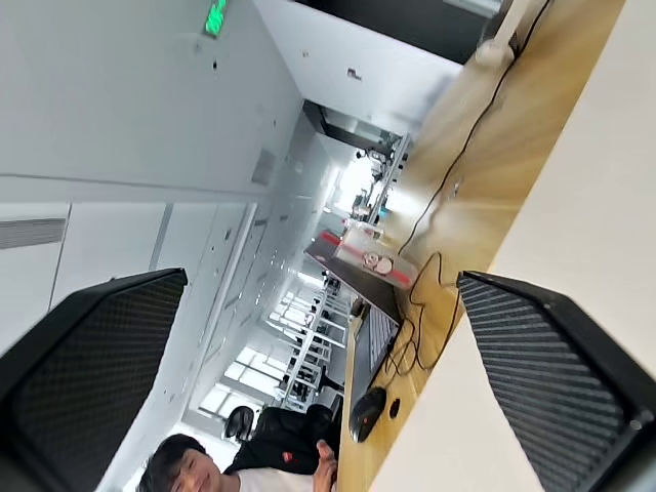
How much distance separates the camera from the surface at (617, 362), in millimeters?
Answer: 51 mm
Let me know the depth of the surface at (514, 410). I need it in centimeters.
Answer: 7.4 cm
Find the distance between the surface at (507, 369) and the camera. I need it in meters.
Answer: 0.075 m
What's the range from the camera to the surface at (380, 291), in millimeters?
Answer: 656 mm
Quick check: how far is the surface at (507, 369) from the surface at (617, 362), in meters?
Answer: 0.026 m
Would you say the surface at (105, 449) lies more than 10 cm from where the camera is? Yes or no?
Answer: No
